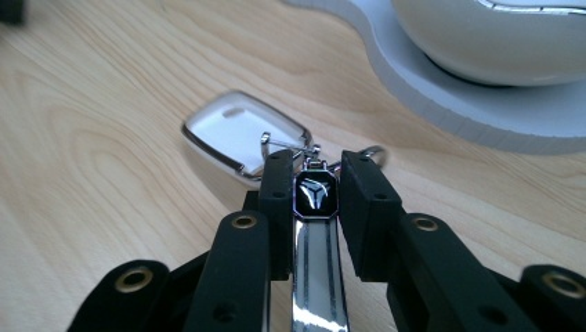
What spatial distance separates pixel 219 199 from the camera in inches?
5.85

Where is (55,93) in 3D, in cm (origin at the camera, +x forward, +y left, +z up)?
(19.0, 15.1, 4.6)

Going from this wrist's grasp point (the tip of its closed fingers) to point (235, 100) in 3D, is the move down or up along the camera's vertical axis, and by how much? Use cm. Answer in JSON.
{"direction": "up", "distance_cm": 4.3}

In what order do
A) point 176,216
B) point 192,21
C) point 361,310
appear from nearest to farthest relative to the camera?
point 361,310
point 176,216
point 192,21

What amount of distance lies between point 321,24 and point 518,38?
0.135 m

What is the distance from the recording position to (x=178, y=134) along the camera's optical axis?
170 millimetres

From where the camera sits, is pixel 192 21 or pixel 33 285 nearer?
pixel 33 285

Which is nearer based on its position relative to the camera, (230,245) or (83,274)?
(230,245)

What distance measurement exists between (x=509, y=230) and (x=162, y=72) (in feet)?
0.705

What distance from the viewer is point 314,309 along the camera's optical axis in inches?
2.80

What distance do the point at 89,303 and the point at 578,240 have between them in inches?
7.23

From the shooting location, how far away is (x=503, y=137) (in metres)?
0.152

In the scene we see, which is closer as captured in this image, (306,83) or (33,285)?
(33,285)

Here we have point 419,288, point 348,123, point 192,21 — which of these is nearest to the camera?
point 419,288

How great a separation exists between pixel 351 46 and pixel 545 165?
0.132 m

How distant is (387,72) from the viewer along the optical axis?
0.180 metres

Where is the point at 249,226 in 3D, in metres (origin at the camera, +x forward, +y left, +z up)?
(0.071, 0.010, -0.014)

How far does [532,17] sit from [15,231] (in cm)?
23.7

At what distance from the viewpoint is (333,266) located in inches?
3.18

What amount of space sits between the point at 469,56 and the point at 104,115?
19.8cm

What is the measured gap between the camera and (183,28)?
8.71 inches

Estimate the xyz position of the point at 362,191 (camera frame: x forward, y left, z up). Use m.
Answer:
(0.079, -0.018, -0.007)

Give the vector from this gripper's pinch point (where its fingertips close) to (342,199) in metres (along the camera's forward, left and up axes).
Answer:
(-0.014, -0.007, -0.005)

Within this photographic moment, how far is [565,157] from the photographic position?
0.156 meters

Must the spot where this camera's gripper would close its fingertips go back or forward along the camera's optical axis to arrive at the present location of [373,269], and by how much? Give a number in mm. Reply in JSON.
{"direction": "back", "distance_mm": 33}

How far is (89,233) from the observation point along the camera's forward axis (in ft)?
0.464

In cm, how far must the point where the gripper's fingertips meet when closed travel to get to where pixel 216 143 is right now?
6.5
